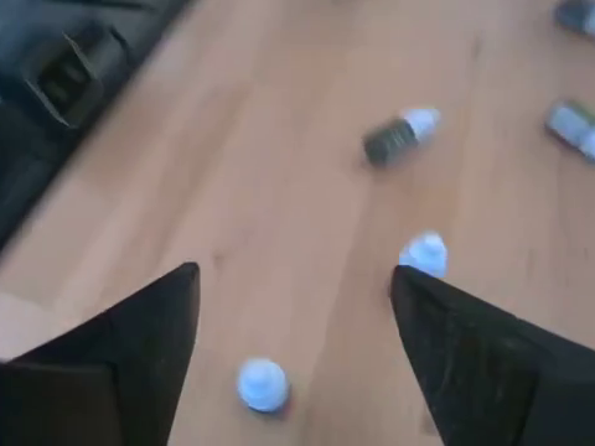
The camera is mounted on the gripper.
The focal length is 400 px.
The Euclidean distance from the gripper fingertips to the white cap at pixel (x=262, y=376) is 4.9 cm.
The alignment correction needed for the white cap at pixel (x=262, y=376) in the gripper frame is 0.9 cm to the left and 4.5 cm down.
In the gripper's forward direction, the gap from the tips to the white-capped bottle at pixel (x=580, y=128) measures 12.0 cm.
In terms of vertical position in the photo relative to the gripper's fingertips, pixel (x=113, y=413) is further down.
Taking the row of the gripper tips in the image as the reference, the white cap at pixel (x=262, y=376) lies below it.
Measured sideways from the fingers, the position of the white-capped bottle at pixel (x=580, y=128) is 16.1 cm to the right.
